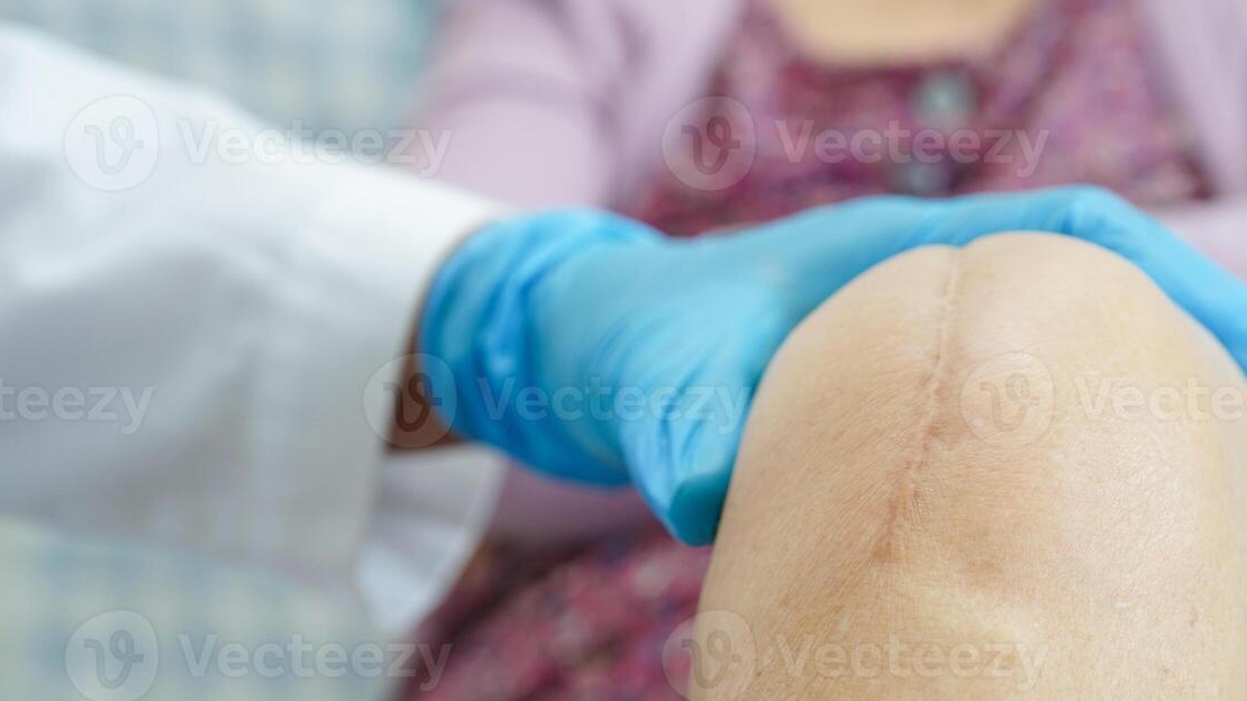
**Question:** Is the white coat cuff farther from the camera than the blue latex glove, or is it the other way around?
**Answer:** The white coat cuff.

